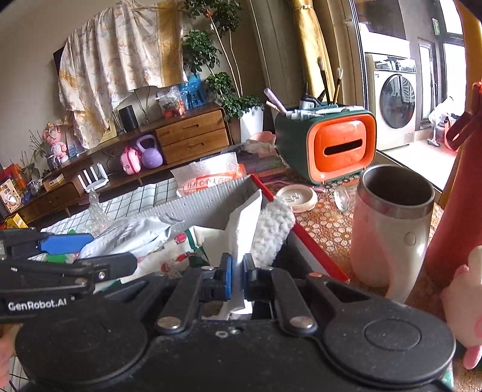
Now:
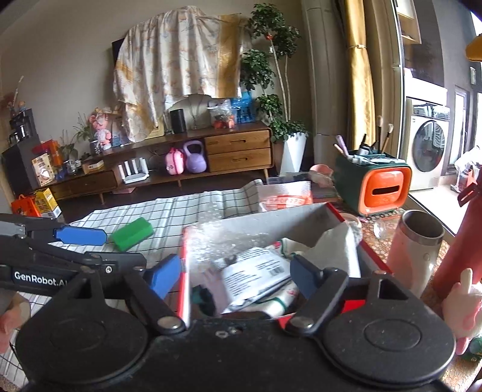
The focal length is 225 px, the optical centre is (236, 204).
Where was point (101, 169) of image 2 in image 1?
[62, 183]
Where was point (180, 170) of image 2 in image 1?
[137, 168]
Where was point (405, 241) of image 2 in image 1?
[370, 215]
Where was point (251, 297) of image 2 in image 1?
hidden
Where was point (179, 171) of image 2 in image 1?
[137, 169]
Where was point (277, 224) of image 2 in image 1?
[186, 212]
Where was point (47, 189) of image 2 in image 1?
[16, 214]
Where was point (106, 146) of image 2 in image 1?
[63, 158]
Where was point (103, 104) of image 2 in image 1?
[54, 117]
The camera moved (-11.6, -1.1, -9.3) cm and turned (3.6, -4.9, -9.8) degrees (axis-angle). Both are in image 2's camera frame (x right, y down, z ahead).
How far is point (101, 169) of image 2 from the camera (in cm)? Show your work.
In image 1: (62, 183)
Lens distortion: too large to triangulate
Depth ~ 167.2 cm
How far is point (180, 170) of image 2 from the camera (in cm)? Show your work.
In image 1: (137, 168)
Lens distortion: too large to triangulate
Depth ~ 172.5 cm
